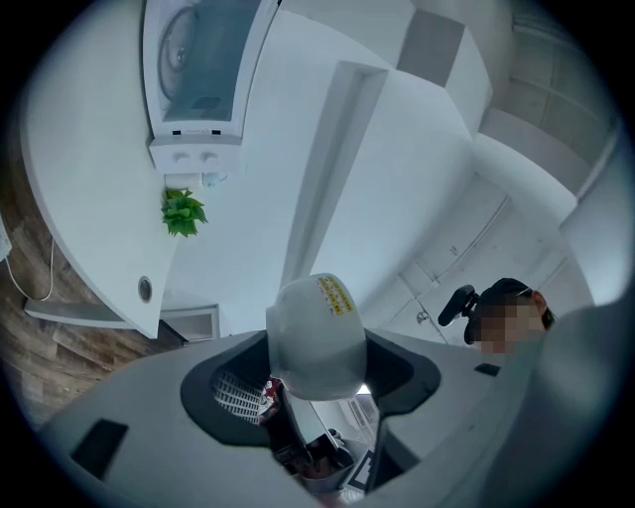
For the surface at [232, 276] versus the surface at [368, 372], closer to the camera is the surface at [368, 372].
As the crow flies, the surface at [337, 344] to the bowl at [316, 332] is 1.5 cm.
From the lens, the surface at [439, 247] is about 149.5 cm away.
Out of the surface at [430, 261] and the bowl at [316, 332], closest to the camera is the bowl at [316, 332].
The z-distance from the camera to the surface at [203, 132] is 24.6 cm.
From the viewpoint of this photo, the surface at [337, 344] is 8.1 cm away.
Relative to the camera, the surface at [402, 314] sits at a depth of 193.1 cm.
